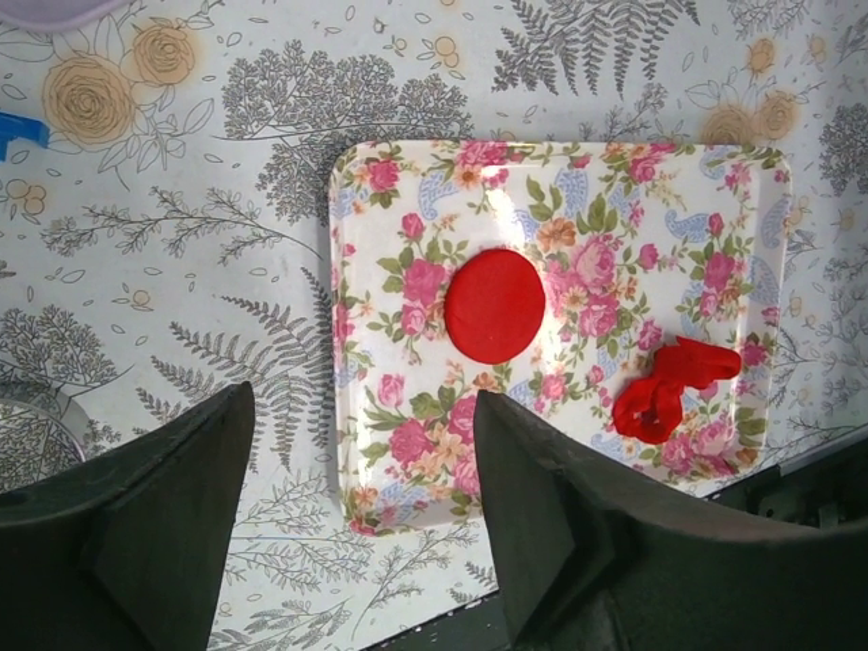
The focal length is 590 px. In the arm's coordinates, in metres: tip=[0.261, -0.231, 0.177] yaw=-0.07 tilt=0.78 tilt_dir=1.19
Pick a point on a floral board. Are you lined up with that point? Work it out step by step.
Floral board: at (642, 223)
Where the gripper would land if lowered straight down: (274, 324)
Offset right in the image ~ 0.222 m
Offset up in the image ~ 0.056 m
Image right, in the arm's axes = (cos(yaw), sin(yaw)) = (cos(-0.07), sin(-0.07)) = (0.998, -0.070)
Image up, in the arm's axes = (-sin(yaw), cos(yaw)) = (0.070, 0.998)
Move = offset right * image right + offset up * image up = 0.222 * (0.998, -0.070) + 0.056 * (0.070, 0.998) = (0.225, 0.040) m
New position = tip + move = (0.261, -0.231) + (0.225, 0.040) = (0.486, -0.191) m
Length of the move = sqrt(0.225**2 + 0.040**2) = 0.229 m
Lined up (within 0.02 m)? 0.229 >= 0.02, so no
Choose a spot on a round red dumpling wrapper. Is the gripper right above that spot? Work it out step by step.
Round red dumpling wrapper: at (494, 297)
Where the gripper would land if lowered straight down: (274, 324)
Offset right in the image ~ 0.122 m
Offset up in the image ~ 0.013 m
Image right, in the arm's axes = (cos(yaw), sin(yaw)) = (cos(-0.07), sin(-0.07)) = (0.998, -0.070)
Image up, in the arm's axes = (-sin(yaw), cos(yaw)) = (0.070, 0.998)
Move = offset right * image right + offset up * image up = 0.122 * (0.998, -0.070) + 0.013 * (0.070, 0.998) = (0.123, 0.004) m
New position = tip + move = (0.261, -0.231) + (0.123, 0.004) = (0.384, -0.227) m
Length of the move = sqrt(0.123**2 + 0.004**2) = 0.123 m
Lined up (within 0.02 m)? 0.123 >= 0.02, so no
